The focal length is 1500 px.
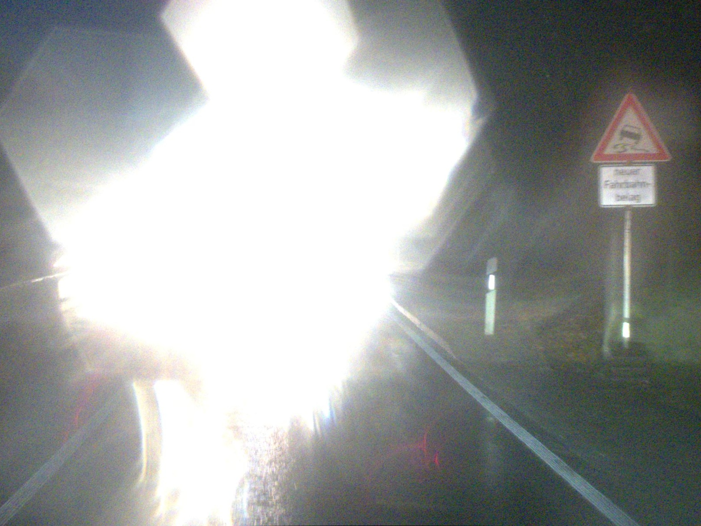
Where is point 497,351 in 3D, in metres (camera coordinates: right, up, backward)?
(1.83, -1.09, -18.58)

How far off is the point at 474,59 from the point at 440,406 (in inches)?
446

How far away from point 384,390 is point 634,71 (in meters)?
28.1

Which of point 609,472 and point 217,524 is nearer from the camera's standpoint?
point 217,524

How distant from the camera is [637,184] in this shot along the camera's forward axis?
15834 millimetres

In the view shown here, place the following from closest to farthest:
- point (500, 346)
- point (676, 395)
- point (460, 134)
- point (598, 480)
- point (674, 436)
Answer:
1. point (598, 480)
2. point (674, 436)
3. point (676, 395)
4. point (500, 346)
5. point (460, 134)

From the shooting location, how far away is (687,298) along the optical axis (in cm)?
1671

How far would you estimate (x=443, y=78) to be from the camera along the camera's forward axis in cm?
5585

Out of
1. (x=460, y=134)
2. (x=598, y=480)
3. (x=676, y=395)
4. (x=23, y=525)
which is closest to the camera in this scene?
(x=23, y=525)

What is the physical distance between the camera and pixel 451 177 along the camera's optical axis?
49.7 metres

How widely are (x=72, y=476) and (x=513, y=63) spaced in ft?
78.1

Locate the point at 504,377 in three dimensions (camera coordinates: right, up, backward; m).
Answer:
(1.70, -1.25, -16.51)

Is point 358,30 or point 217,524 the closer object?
point 217,524

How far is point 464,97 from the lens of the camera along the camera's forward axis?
4941cm

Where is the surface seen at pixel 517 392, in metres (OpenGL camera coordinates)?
(1.67, -1.28, -14.95)

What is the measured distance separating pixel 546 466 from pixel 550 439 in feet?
2.61

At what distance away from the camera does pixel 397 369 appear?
4986 cm

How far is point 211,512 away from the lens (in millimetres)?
8888

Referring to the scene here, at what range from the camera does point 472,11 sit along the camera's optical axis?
4856 centimetres

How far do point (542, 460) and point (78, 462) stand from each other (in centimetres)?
329

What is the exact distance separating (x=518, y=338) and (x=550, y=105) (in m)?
9.50

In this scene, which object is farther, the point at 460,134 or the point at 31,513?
the point at 460,134

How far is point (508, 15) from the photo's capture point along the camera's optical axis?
109ft
